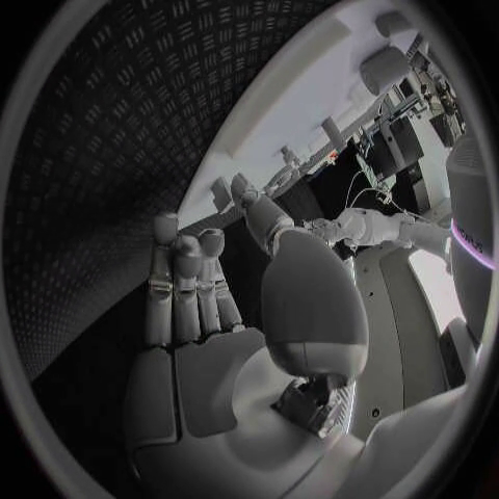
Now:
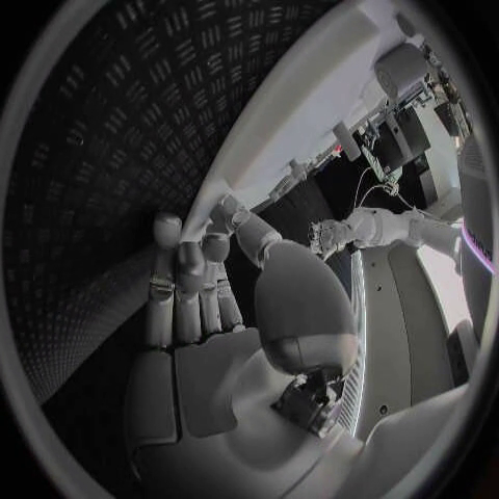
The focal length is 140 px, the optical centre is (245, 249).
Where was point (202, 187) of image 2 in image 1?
[206, 159]
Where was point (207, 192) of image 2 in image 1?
[210, 164]
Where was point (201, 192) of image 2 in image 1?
[204, 163]
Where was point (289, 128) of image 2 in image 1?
[281, 110]
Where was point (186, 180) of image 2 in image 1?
[194, 148]
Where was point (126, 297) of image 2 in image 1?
[122, 271]
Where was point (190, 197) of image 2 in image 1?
[195, 167]
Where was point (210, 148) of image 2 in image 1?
[216, 123]
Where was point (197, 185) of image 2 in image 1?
[201, 156]
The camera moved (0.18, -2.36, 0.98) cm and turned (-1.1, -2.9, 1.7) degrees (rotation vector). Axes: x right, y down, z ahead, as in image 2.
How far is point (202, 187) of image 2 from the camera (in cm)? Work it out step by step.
Match in image 1: (206, 159)
Lens distortion: too large to triangulate
Depth ~ 8.8 cm
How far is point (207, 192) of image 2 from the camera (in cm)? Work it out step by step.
Match in image 1: (210, 164)
Lens distortion: too large to triangulate
Depth ~ 9.1 cm
